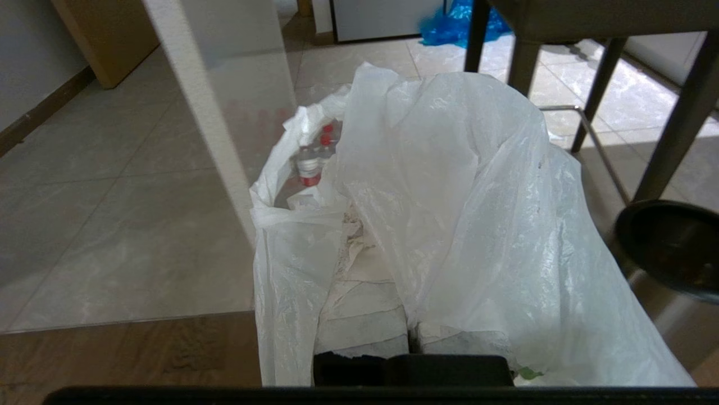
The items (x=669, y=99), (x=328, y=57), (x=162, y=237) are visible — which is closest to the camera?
(x=162, y=237)

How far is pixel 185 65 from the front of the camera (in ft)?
1.617

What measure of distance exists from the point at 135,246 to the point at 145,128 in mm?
749

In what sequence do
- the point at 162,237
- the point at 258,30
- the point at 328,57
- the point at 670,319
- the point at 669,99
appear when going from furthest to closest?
the point at 328,57 > the point at 669,99 > the point at 162,237 > the point at 258,30 > the point at 670,319

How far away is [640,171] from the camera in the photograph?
1.140m

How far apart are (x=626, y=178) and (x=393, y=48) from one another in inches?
54.40

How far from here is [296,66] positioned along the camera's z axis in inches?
77.14

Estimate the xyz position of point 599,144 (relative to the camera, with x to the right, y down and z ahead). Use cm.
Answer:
(67.7, -17.2, 102.5)

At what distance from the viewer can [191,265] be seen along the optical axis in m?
0.993

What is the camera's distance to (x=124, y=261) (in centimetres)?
102.1

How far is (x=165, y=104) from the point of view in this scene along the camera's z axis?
1745 mm

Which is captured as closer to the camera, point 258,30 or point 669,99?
point 258,30

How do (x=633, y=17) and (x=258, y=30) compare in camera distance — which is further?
(x=258, y=30)

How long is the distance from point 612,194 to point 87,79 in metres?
2.546

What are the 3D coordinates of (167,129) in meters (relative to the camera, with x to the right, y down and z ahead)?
(-0.836, -0.327, 1.563)

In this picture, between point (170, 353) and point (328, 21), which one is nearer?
point (170, 353)

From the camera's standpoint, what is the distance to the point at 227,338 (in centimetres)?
83.0

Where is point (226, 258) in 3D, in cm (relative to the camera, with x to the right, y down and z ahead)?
(-37.2, 14.8, 100.4)

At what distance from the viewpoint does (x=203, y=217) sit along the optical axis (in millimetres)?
1130

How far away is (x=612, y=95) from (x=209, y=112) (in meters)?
1.625

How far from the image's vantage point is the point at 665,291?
1.758ft

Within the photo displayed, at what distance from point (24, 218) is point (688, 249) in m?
1.773

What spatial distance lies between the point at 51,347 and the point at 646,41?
2437 millimetres
